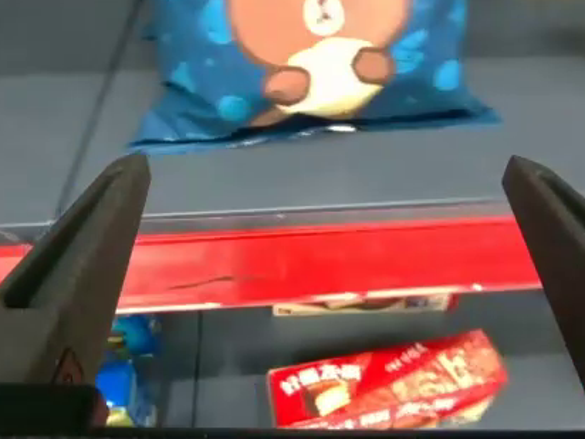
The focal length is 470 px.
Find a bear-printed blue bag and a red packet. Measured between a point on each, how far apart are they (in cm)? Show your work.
Bear-printed blue bag: pixel (314, 26), depth ≈ 23.1 cm
Red packet: pixel (392, 375), depth ≈ 50.8 cm
Gap in the image plane ≈ 30.4 cm
Depth gap = 50.8 − 23.1 = 27.7 cm
Total distance = √(gap in the image plane² + depth gap²) = √(30.4² + 27.7²) = 41.1 cm
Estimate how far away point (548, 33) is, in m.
0.382
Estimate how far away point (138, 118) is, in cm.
28.6
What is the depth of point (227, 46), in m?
0.227
